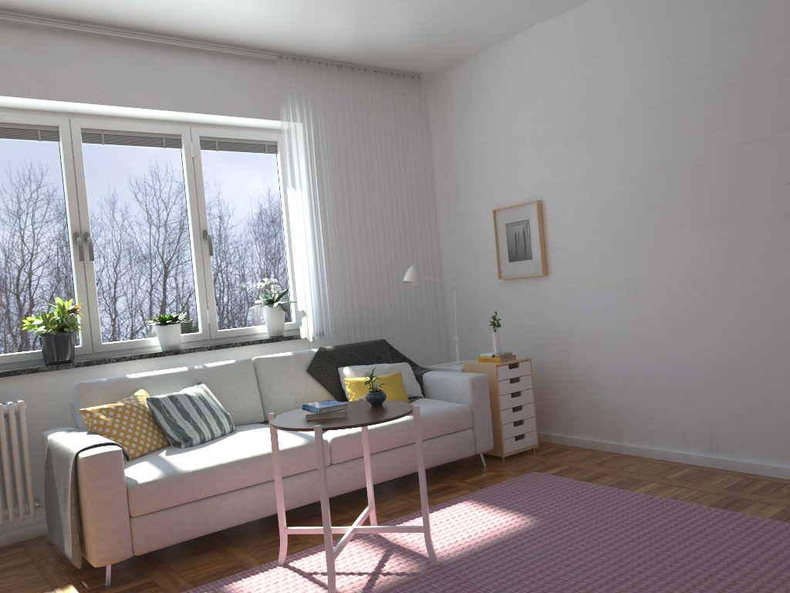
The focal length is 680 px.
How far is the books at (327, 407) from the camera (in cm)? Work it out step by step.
Edges: (301, 408), (347, 402)
Physical size: about 19.6 cm
Size in the image = sqrt((347 - 301)^2 + (408 - 402)^2) = 46 px
Distance from the camera = focal length * physical size / size in the image = 680 * 19.6 / 46 = 289.7 cm
